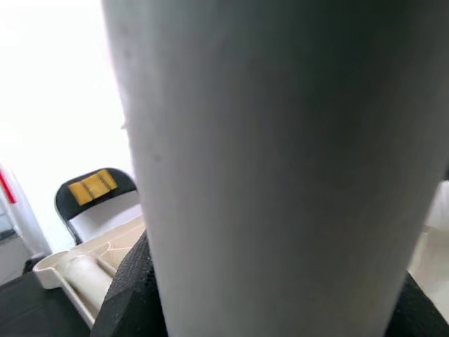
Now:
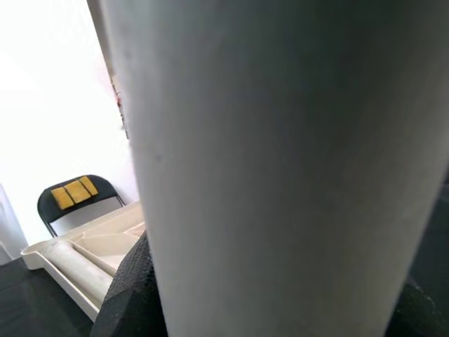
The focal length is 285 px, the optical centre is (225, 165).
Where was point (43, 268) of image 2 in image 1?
[60, 288]
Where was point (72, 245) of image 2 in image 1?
[96, 260]
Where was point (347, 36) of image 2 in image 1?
on the gripper
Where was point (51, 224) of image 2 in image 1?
[70, 221]
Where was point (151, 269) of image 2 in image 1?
on the gripper
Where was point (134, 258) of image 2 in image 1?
on the gripper
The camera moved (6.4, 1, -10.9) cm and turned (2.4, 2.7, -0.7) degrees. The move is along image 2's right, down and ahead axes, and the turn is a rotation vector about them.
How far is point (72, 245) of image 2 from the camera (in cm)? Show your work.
In image 1: (96, 260)
Lens distortion: small
With the camera's turn undone = (96, 260) rotated by (-2.4, -2.7, 0.7) degrees = (76, 274)
Parallax in y = 274 − 245 = 29 px
Pixels from centre = 274 − 165 = 109 px
Depth = (focal length × move down − pixels from centre × move ahead) / parallax = (285 × 1 − 109 × (-10.9)) / 29 = (285 − (-1188.1)) / 29 = 1473.1 / 29 = 50.8 cm
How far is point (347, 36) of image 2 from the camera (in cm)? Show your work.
In image 1: it moves with the camera, so can't triangulate
Depth by eye ≈ 3.9 cm
